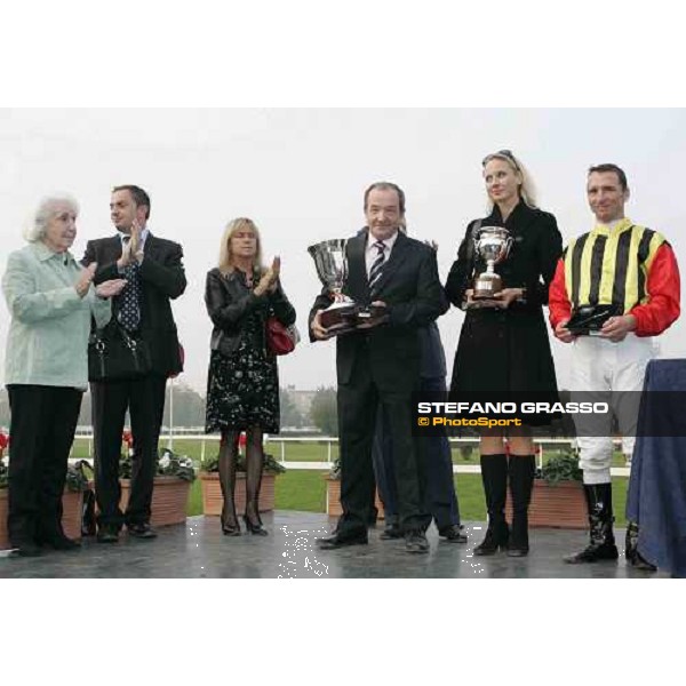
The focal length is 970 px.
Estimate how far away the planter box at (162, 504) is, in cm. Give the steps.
Edge pixels: (120, 502), (189, 502)
Real size: about 37.2 cm
Size in pixels = 189 - 120 = 69 px
Distance = focal length * real size / size in pixels = 970 * 37.2 / 69 = 523.0 cm
